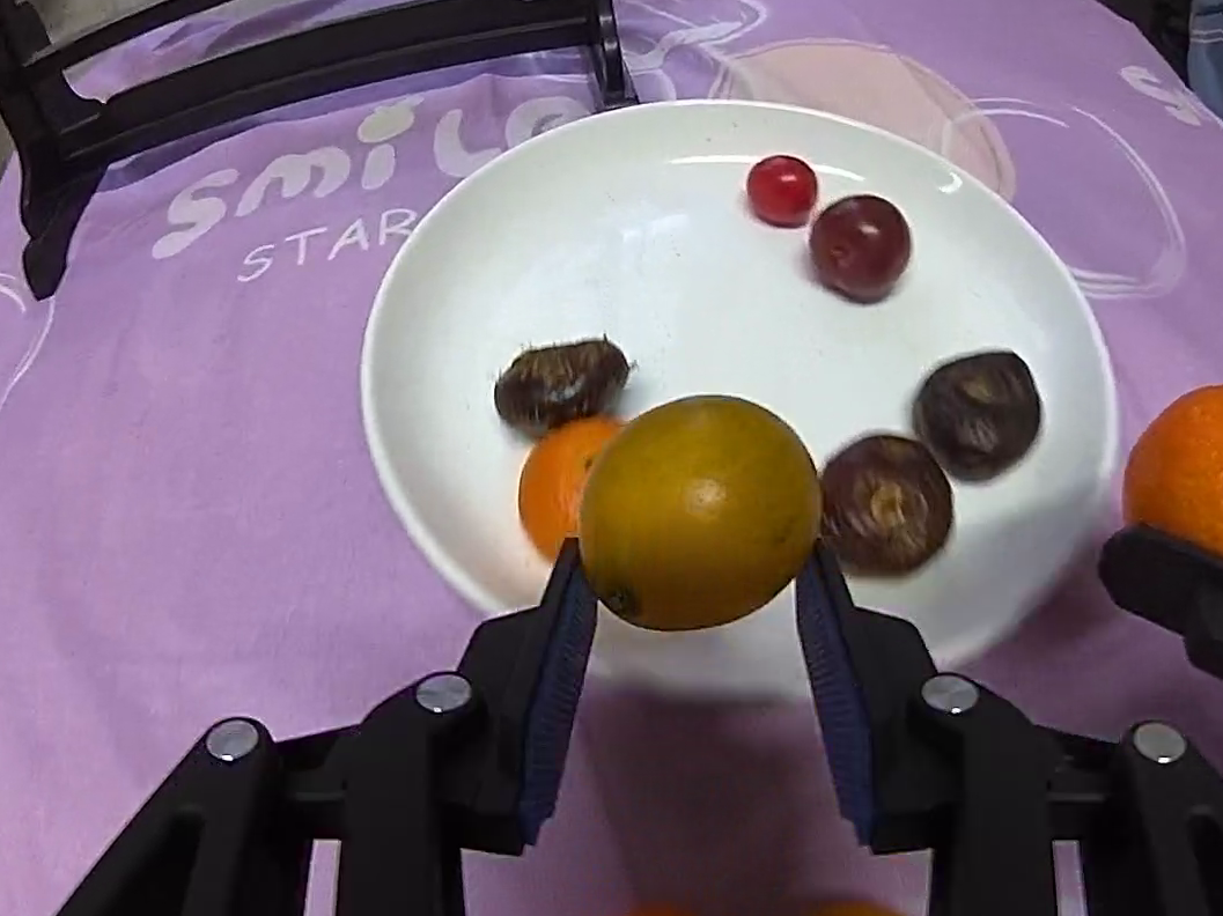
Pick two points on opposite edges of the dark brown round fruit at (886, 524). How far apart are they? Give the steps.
Real span ≈ 4.0 cm
Edge pixels: (886, 435), (886, 575)
Span in the image = 575 - 435 = 140 px
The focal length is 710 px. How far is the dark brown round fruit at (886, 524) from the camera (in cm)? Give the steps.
Depth = focal length · real span / span in the image = 710 · 4.0 / 140 = 20.3 cm
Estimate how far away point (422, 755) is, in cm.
6.5
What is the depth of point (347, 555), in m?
0.200
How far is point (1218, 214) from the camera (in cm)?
32.0
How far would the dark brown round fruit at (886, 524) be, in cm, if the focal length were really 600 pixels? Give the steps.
Depth = focal length · real span / span in the image = 600 · 4.0 / 140 = 17.1 cm
